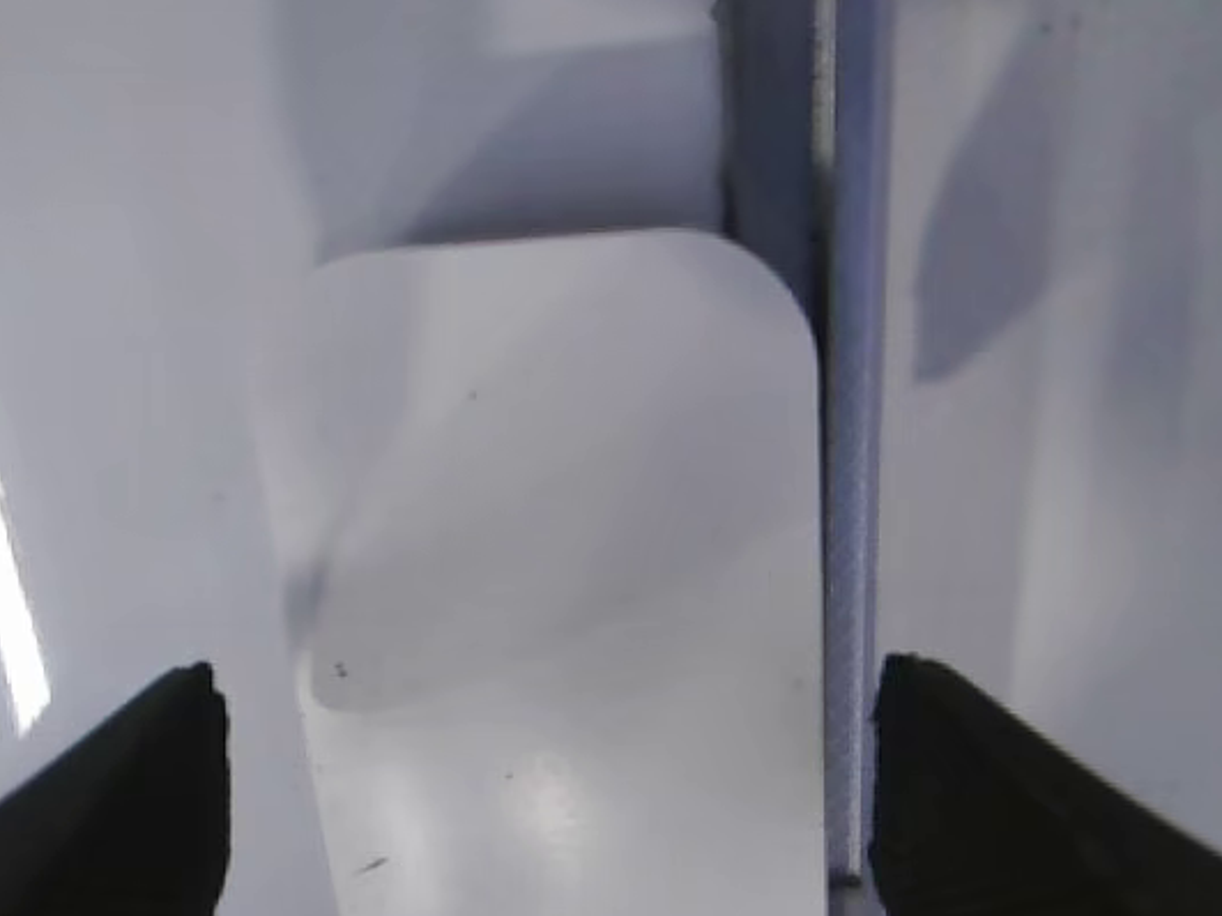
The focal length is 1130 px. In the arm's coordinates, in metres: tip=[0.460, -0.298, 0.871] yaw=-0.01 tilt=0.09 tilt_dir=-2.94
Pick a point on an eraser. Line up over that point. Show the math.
Eraser: pixel (560, 652)
Going straight down, the gripper lands at: (550, 676)
Error right in the image ~ 0.002 m
Error up in the image ~ 0.003 m
Image right, in the arm's axes = (cos(yaw), sin(yaw)) = (cos(-0.01), sin(-0.01)) = (1.000, -0.010)
Image up, in the arm's axes = (-sin(yaw), cos(yaw)) = (0.010, 1.000)
Move = error right * image right + error up * image up = 0.002 * (1.000, -0.010) + 0.003 * (0.010, 1.000) = (0.002, 0.003) m
Goal = tip + move = (0.460, -0.298) + (0.002, 0.003) = (0.462, -0.295) m
Distance to move = sqrt(0.002**2 + 0.003**2) = 0.004 m
Lined up before moving (within 0.02 m)? 0.004 < 0.02, so yes
